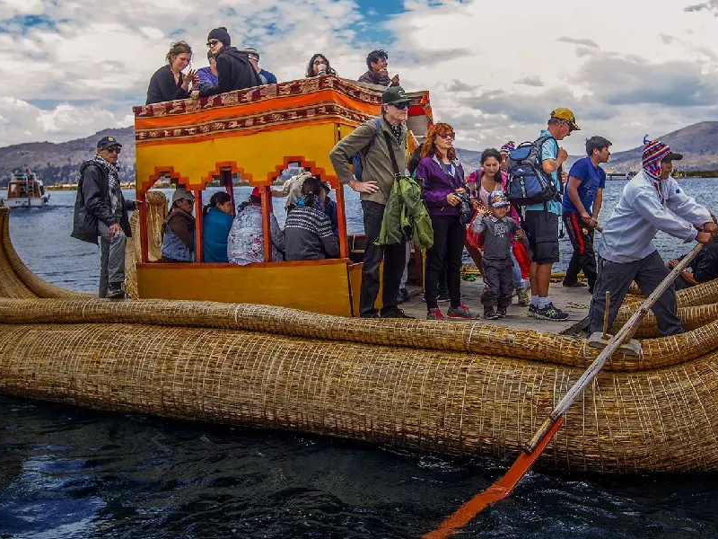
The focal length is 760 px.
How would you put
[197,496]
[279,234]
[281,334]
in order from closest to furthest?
[197,496], [281,334], [279,234]

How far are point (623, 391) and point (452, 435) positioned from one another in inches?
52.5

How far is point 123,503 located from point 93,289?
53.6ft

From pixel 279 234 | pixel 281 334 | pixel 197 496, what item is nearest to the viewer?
pixel 197 496

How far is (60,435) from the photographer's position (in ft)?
24.3

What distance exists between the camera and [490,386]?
5.88 meters

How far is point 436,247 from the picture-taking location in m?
8.06

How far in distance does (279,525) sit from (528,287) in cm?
546

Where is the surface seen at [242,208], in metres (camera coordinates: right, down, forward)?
(-1.32, -0.69, 8.73)

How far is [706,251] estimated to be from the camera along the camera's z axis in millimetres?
9138

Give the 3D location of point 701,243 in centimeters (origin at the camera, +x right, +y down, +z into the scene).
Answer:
(272, -20, 599)

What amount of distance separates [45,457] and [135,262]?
388cm

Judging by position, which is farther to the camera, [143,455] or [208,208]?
[208,208]

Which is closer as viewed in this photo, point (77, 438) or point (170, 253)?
point (77, 438)

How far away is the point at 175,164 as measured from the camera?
8984 mm

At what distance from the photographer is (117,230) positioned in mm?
9057

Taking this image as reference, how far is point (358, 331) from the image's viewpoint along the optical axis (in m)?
6.67

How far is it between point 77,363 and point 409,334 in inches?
139

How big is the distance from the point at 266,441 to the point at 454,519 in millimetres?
2199

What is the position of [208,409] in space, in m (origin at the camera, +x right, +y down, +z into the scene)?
(-1.38, 1.28, 7.02)

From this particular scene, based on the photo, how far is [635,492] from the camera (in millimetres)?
5444

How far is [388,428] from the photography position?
20.4 feet

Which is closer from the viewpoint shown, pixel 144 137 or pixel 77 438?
pixel 77 438
